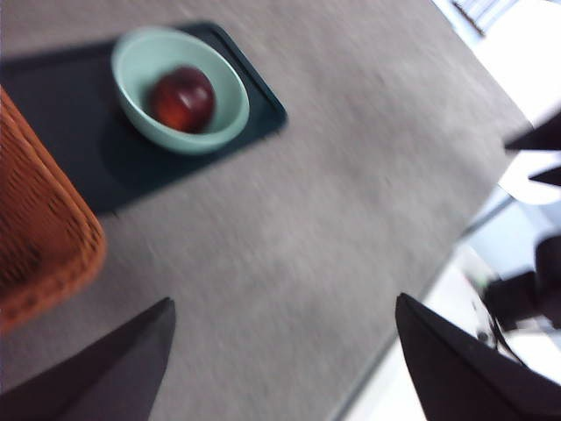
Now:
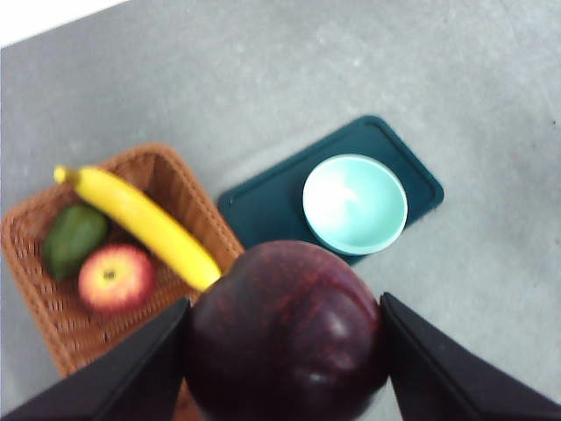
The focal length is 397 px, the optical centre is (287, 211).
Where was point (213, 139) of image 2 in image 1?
out of view
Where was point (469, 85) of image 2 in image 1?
[309, 27]
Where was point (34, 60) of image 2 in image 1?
out of view
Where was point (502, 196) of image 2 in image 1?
[340, 132]
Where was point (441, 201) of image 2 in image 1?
[284, 125]
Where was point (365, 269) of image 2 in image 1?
[201, 185]
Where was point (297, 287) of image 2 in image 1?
moved
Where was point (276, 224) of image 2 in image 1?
[74, 113]
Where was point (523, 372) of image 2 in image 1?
[363, 299]
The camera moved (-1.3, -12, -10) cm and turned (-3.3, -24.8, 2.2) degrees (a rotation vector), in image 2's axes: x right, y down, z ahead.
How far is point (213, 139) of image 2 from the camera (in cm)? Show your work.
Match in image 1: out of view, so can't triangulate
Estimated depth ≈ 53.2 cm
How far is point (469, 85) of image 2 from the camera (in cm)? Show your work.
Match in image 1: (309, 27)
Lens distortion: small
Corrected for the turn = (309, 27) rotated by (3.3, 24.8, -2.2) degrees = (492, -32)
Disparity in y = -32 − 85 = -117 px
Pixels from centre = -32 − 211 = -243 px
Depth = (focal length × move down − pixels from centre × move ahead) / disparity = (397 × (-12) − (-243) × (-10)) / (-117) = (-4764 − 2430) / (-117) = -7194 / (-117) = 61.5 cm
